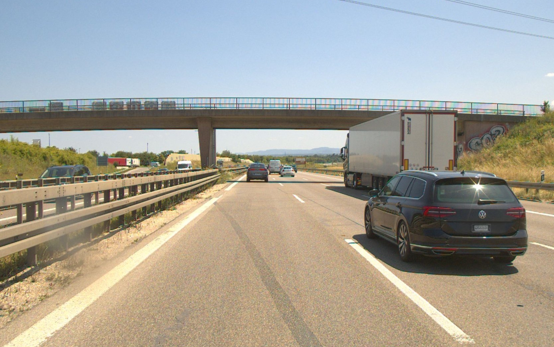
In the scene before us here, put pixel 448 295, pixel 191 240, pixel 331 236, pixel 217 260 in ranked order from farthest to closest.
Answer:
pixel 331 236 > pixel 191 240 > pixel 217 260 > pixel 448 295

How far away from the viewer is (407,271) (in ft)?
26.8

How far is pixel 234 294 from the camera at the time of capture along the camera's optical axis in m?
6.67

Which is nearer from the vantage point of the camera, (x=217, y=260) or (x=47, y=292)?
(x=47, y=292)

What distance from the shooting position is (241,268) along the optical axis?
26.9 ft

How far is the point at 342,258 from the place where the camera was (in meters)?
9.18

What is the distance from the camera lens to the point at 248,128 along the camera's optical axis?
4972 centimetres

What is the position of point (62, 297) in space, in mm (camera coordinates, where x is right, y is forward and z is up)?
(-2567, 6411, -1411)

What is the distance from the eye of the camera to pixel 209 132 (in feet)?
161

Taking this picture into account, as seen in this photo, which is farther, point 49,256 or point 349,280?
point 49,256

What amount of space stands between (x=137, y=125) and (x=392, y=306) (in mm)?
45702

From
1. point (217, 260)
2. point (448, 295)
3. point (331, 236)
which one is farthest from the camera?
point (331, 236)

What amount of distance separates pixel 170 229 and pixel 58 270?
5.41m

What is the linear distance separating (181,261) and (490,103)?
4625 centimetres

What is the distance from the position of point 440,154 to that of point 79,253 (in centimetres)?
1761

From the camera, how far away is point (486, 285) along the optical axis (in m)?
6.67

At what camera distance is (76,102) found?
48.1 m

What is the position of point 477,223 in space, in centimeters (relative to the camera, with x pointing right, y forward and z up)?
(245, 658, -58)

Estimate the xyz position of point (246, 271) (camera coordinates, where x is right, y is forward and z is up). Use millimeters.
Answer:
(-458, 8124, -1403)

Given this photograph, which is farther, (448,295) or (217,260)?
(217,260)

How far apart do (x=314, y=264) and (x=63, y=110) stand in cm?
5626

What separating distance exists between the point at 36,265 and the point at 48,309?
2.32 meters

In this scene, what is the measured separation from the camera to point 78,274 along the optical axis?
7826 mm
